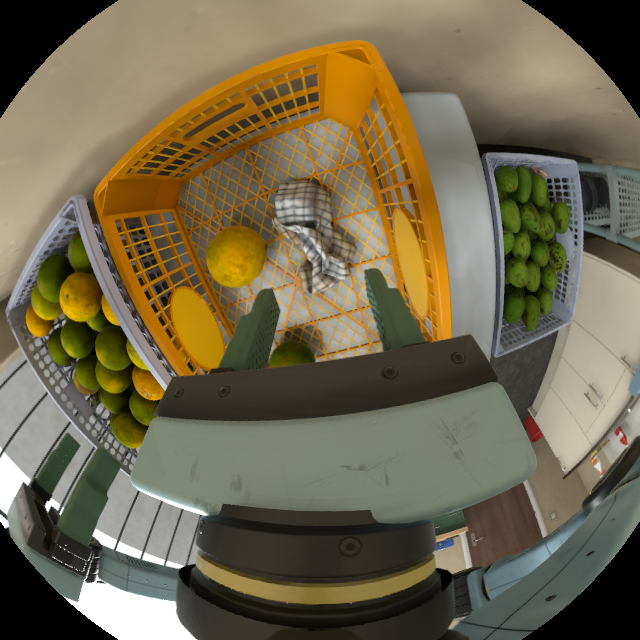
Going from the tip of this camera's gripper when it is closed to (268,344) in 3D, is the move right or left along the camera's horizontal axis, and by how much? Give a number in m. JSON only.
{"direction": "left", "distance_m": 0.029}

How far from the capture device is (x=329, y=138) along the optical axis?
0.208 metres

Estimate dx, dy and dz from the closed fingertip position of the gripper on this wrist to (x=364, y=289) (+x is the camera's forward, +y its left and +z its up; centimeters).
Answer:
(14.6, -5.9, 2.1)

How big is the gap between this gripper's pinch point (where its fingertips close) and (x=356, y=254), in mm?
147

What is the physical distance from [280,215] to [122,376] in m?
0.330

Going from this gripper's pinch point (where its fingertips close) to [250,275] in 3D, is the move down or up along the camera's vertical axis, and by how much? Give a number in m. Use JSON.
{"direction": "up", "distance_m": 0.029}

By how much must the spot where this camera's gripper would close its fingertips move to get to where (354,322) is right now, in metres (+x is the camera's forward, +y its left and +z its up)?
(0.170, -0.049, -0.023)

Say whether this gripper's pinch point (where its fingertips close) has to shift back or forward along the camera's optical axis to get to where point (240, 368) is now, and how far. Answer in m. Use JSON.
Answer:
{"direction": "back", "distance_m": 0.059}

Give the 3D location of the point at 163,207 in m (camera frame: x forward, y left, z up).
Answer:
(0.222, 0.204, 0.146)

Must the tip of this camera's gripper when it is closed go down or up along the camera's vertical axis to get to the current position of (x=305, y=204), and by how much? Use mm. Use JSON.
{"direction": "up", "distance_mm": 101}

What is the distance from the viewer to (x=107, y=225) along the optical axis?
14.2cm

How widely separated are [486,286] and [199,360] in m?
0.418

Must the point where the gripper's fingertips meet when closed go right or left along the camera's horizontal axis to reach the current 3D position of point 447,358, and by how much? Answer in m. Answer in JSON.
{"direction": "right", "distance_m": 0.036}

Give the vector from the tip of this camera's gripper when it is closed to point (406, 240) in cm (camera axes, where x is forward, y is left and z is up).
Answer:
(5.2, -8.5, 5.8)

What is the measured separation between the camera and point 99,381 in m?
0.226

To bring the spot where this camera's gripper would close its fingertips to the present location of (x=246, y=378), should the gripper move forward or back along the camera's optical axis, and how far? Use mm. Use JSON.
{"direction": "back", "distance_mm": 83}

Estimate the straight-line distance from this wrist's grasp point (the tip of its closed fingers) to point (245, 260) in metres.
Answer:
0.112

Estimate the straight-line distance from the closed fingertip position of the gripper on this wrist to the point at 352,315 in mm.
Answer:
172

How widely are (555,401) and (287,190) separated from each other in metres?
2.386

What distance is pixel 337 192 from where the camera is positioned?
0.777 feet
